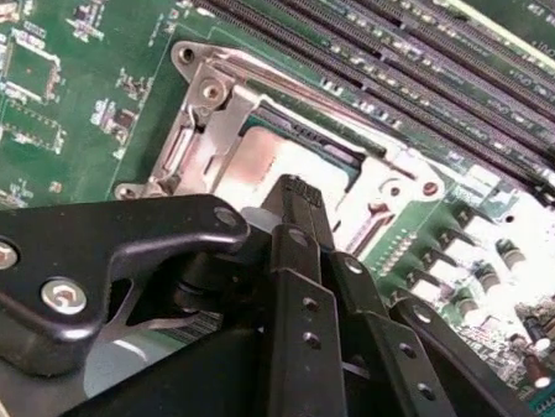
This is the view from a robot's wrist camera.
Is it more than 0.11 meters from the camera to the point at 77,170?
Yes.

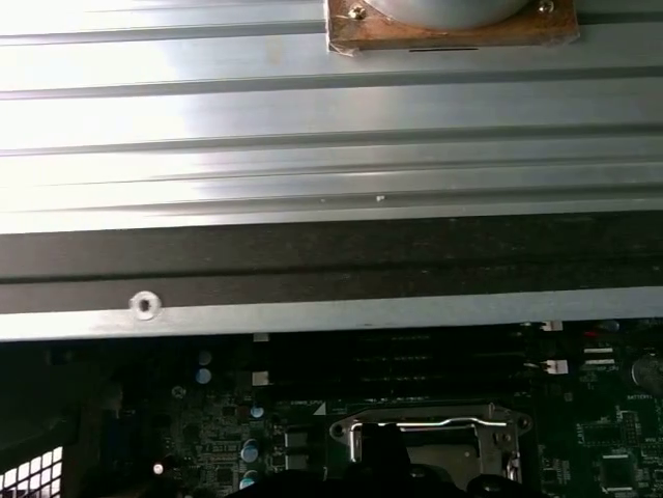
Is it more than 0.1 meters from the camera to the point at 334,192?
Yes.

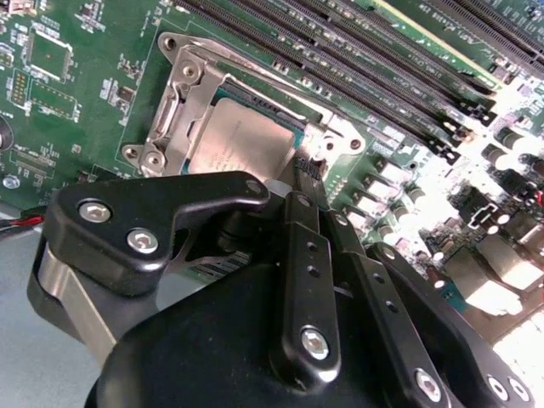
Is it more than 0.075 meters from the camera to the point at 234,106?
Yes.

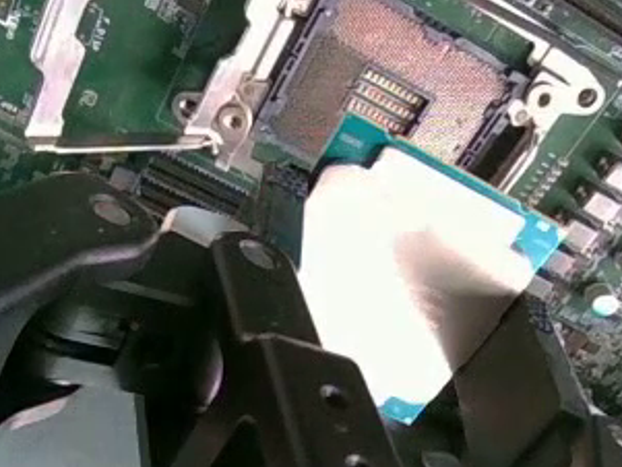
Is it more than 0.07 meters from the camera to the point at 282,191?
Yes.

